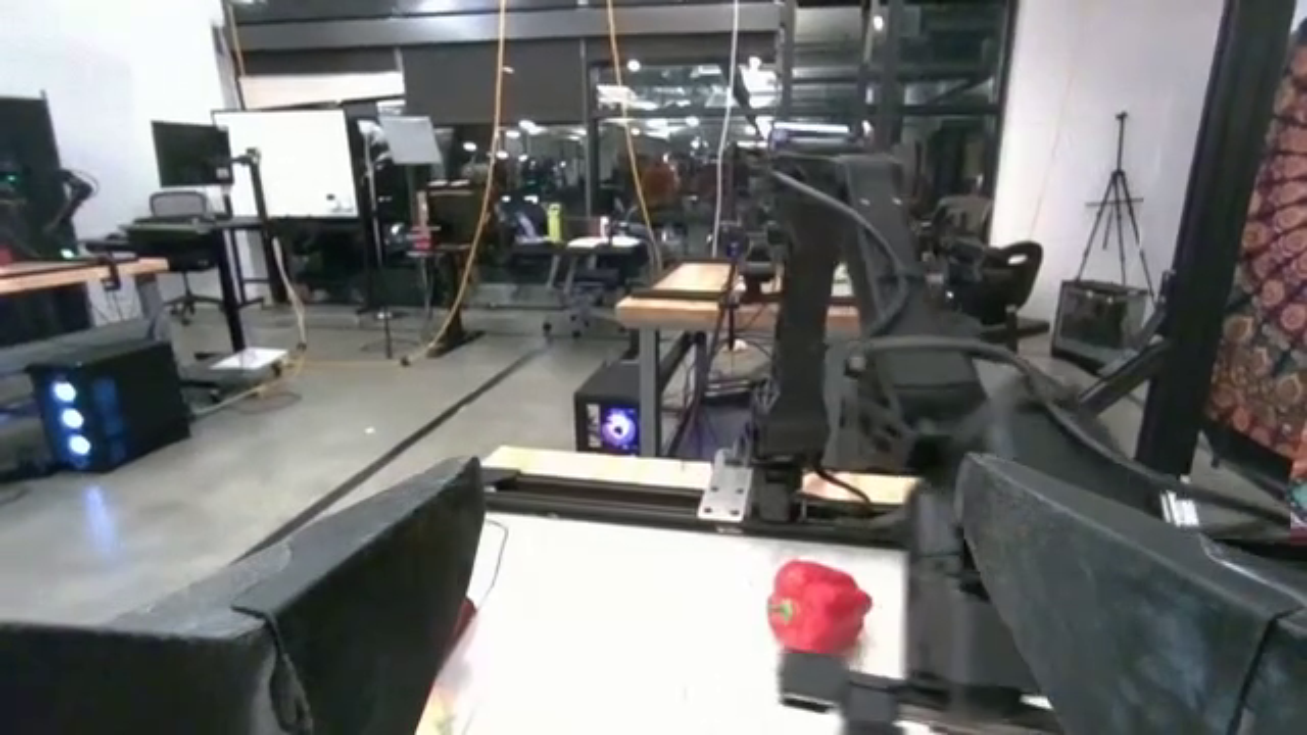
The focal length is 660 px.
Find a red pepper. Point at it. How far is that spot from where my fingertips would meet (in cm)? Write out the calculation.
Where the fingertips would meet: pixel (721, 489), depth ≈ 11.0 cm
Red pepper: pixel (819, 605), depth ≈ 51.5 cm
Forward = object depth - fingertip depth = 51.5 - 11.0 = 40.5 cm
Right of the fingertips ≈ 11.5 cm
Down from the fingertips ≈ 16.2 cm
Straight-line distance = √(forward² + right² + down²) = √(40.5² + 11.5² + 16.2²) = 45.1 cm
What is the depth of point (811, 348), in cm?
62.7
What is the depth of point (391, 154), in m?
4.297
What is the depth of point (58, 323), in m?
2.823
